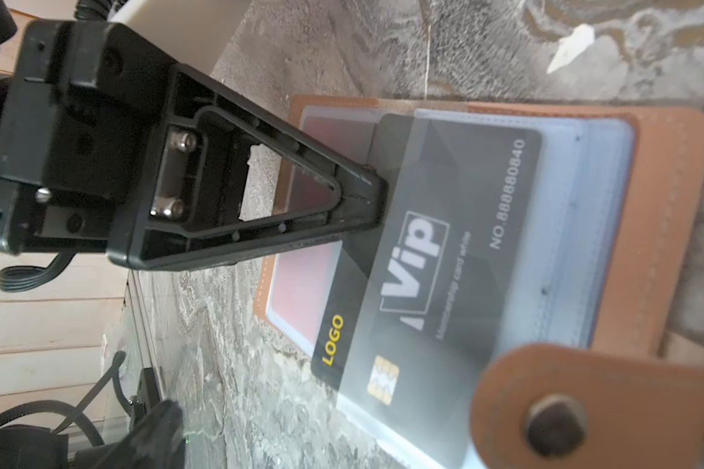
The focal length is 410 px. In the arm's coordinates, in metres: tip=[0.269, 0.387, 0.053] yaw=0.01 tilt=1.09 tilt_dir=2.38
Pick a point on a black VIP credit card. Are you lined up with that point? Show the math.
Black VIP credit card: at (411, 324)
Where the gripper would land if lowered vertically: (443, 402)
Gap right in the picture ~ -0.011 m
Gap up in the picture ~ 0.019 m
Picture right, in the arm's axes = (cos(yaw), sin(yaw)) = (cos(0.01), sin(0.01)) = (1.000, 0.010)
Picture up, in the arm's axes = (-sin(yaw), cos(yaw)) = (-0.010, 1.000)
Move = gap right * picture right + gap up * picture up = -0.011 * (1.000, 0.010) + 0.019 * (-0.010, 1.000) = (-0.011, 0.019) m
Target = tip + move = (0.269, 0.387) + (-0.011, 0.019) = (0.258, 0.406) m
Length of the move = sqrt((-0.011)**2 + 0.019**2) = 0.022 m
Lined up (within 0.02 m)? 0.022 >= 0.02, so no
